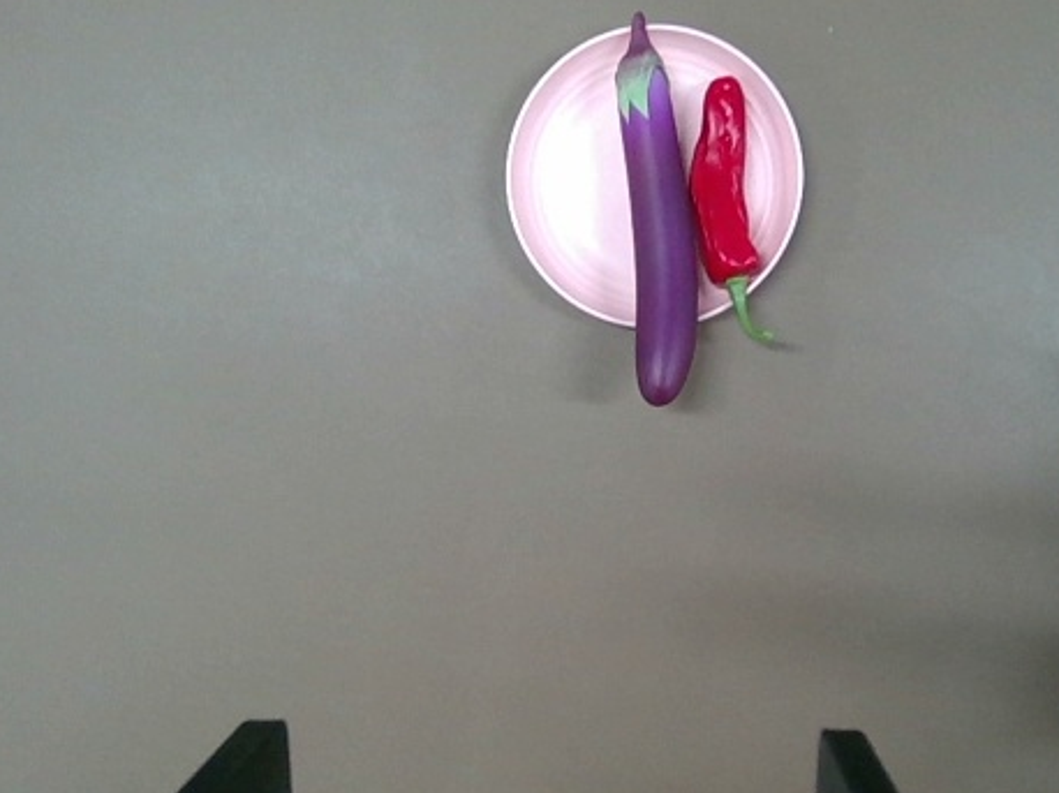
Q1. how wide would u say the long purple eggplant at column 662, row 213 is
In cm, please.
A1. 3.9 centimeters.

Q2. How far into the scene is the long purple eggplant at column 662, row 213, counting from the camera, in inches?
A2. 22.4 inches.

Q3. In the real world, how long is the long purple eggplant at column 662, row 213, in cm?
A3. 24.6 centimeters.

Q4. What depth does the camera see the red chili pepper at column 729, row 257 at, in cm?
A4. 58.4 centimeters.

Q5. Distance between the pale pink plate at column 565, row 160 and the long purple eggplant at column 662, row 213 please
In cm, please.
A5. 9.2 centimeters.

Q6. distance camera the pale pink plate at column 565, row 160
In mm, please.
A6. 615 millimeters.

